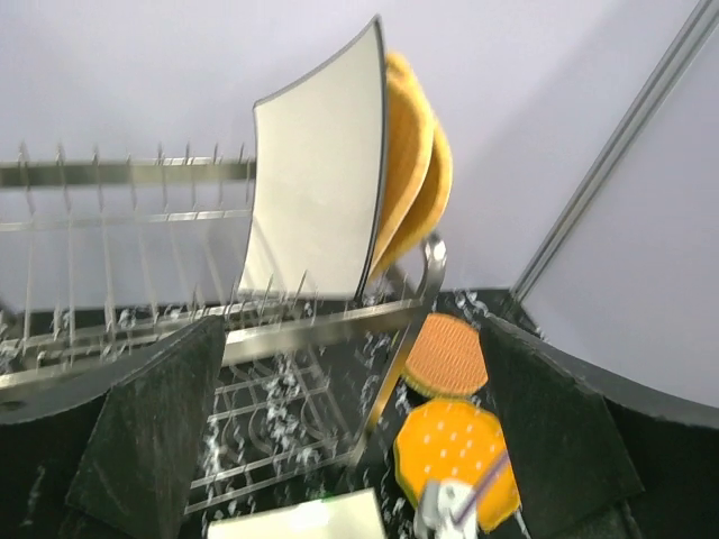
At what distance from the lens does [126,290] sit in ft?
2.428

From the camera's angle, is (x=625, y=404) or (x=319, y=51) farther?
(x=319, y=51)

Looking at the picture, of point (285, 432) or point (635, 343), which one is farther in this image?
point (635, 343)

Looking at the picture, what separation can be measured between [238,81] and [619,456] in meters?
0.588

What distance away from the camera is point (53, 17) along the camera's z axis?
1.486 feet

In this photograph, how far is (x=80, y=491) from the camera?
0.071 m

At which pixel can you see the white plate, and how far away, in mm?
(315, 190), 392 mm

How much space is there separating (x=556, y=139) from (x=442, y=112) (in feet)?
0.819

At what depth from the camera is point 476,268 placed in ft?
3.221

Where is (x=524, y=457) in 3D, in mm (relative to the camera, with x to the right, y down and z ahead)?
(42, 48, 113)

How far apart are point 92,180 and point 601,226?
2.813 ft

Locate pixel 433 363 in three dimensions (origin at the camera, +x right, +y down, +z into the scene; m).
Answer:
(0.131, 0.163, 0.796)

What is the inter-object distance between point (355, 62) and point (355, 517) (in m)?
0.522

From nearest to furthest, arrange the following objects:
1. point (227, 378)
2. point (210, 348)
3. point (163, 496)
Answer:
point (163, 496), point (210, 348), point (227, 378)

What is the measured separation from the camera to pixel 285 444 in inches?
25.59

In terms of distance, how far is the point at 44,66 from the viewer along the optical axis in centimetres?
48.0

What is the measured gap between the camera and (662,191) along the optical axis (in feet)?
2.452

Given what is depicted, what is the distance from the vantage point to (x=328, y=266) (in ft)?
1.160
